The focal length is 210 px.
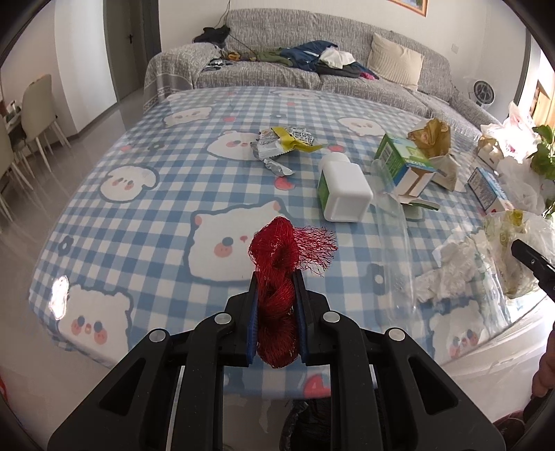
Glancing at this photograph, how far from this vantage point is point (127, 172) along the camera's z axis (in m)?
0.239

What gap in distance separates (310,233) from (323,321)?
6.6 cm

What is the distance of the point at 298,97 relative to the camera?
428 mm

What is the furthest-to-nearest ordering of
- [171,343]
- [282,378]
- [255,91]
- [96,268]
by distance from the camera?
1. [255,91]
2. [96,268]
3. [282,378]
4. [171,343]

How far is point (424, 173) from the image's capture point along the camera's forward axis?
0.197 metres

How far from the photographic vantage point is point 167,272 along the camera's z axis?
0.522 feet

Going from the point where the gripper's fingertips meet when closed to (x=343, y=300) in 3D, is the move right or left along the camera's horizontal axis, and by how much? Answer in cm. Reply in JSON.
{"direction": "right", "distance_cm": 5.3}

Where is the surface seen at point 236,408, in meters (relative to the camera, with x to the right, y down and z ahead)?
(-0.026, 0.120, 0.102)

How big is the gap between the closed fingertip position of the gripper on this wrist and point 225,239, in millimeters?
72

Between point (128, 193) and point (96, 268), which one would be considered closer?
point (96, 268)

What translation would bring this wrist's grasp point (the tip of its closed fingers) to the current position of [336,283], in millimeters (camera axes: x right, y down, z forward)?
(49, 10, 31)

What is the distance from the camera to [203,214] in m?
0.199

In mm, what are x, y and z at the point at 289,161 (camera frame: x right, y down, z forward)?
(18, -83, 258)

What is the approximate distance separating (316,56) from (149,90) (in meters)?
0.943

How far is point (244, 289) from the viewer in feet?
0.512

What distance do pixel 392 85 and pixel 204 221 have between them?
1.436 metres

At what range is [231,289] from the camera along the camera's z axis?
15.5 cm

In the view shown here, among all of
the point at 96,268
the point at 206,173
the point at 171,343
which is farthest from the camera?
the point at 206,173

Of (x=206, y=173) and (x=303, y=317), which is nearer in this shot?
(x=303, y=317)

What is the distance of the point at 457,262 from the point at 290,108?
0.387 m

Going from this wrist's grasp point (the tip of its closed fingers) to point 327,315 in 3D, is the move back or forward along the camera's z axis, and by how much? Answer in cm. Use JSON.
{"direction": "back", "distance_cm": 5.5}

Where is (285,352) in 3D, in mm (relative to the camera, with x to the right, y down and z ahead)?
(4, 57, 86)

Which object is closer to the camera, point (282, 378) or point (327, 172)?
point (282, 378)

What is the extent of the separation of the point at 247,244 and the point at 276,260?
0.071m

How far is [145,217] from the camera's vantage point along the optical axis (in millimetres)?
193

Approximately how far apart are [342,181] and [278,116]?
241mm

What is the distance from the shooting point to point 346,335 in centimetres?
6.4
